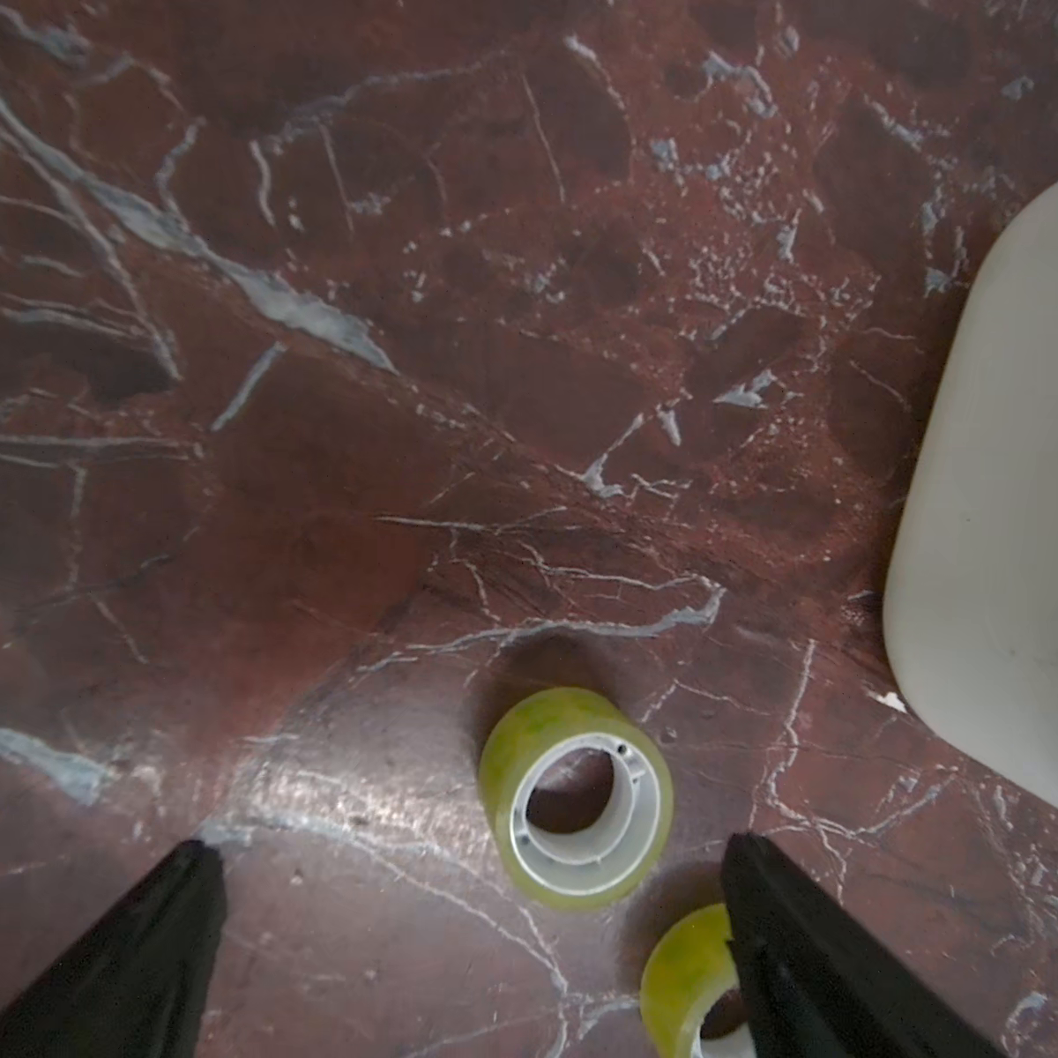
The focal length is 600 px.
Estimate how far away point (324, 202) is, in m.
0.122
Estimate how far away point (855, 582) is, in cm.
16.0
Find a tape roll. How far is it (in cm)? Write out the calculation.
Position in the image: (581, 868)
Edge pixels: (491, 825), (666, 768)
Apparent size = √((666 − 491)² + (825 − 768)²) = 184 px
True size ≈ 4.1 cm
Depth = focal length × true size ÷ apparent size = 600 × 4.1 ÷ 184 = 13.4 cm
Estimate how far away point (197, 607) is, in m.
0.126
